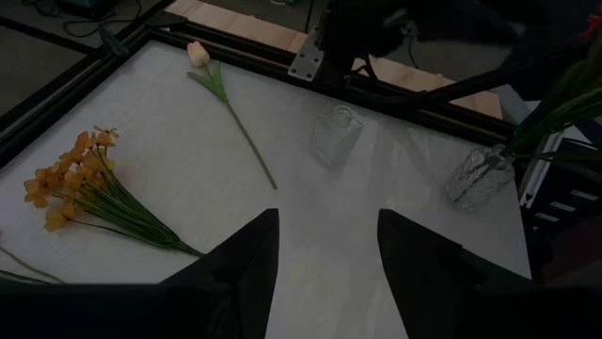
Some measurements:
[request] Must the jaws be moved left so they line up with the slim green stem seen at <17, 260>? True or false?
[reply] True
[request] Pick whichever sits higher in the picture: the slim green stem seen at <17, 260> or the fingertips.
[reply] In the picture, the fingertips appear higher than the slim green stem seen at <17, 260>.
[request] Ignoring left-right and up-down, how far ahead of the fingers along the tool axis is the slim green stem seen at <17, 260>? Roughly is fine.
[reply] Roughly 0.18 m ahead of the tips.
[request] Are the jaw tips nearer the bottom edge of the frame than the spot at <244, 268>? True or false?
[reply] False.
